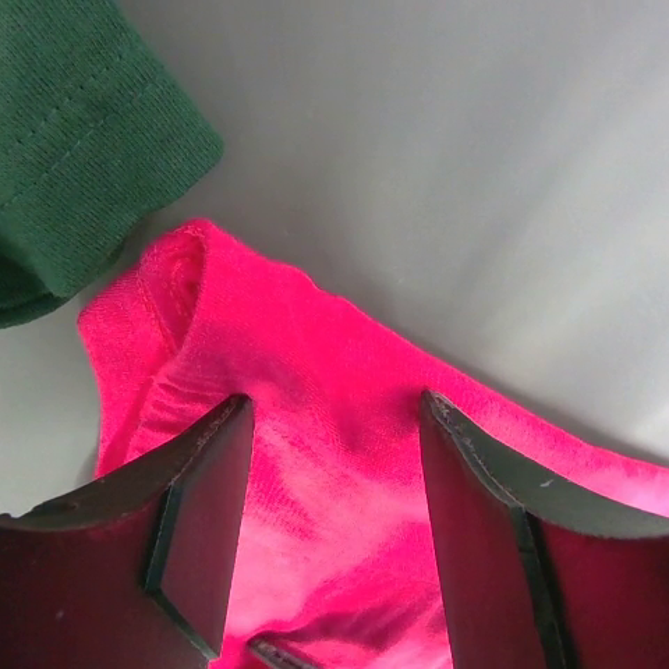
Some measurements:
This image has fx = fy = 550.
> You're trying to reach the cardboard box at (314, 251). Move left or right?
no cardboard box in view
